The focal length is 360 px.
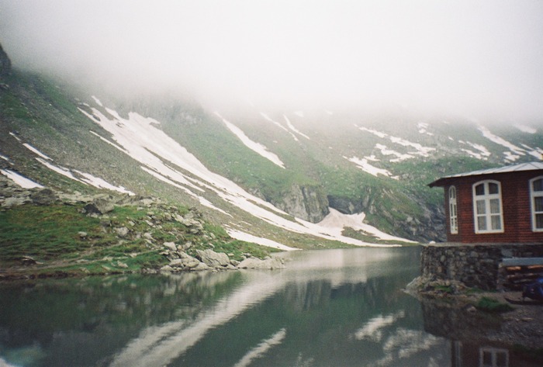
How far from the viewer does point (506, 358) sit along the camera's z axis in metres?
13.5

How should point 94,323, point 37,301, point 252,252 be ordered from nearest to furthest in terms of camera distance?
point 94,323, point 37,301, point 252,252

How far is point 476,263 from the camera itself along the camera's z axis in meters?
25.0

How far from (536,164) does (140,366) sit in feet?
91.3

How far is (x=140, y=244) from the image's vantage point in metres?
46.2

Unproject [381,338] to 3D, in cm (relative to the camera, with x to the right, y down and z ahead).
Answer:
(545, 770, 1772)

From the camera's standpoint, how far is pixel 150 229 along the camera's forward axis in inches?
1943

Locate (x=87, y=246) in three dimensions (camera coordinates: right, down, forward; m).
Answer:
(-22.38, 7.63, 43.38)

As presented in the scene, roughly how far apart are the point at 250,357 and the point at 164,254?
33.3 metres

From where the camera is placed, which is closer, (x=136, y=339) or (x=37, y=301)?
(x=136, y=339)

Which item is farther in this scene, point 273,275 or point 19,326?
point 273,275

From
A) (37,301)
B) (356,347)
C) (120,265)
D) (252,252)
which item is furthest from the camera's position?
(252,252)

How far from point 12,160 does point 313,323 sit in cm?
6344

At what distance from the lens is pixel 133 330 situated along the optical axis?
62.2 ft

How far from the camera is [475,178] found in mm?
27406

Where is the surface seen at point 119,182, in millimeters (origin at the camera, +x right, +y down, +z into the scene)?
(-33309, -170, 78438)

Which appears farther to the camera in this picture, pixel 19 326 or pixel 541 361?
pixel 19 326

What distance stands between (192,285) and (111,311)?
11.8 metres

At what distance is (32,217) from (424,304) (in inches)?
1812

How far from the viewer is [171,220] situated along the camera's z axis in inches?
2084

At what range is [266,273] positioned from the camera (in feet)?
147

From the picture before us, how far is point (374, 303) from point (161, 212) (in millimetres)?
36329

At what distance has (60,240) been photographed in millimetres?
42750
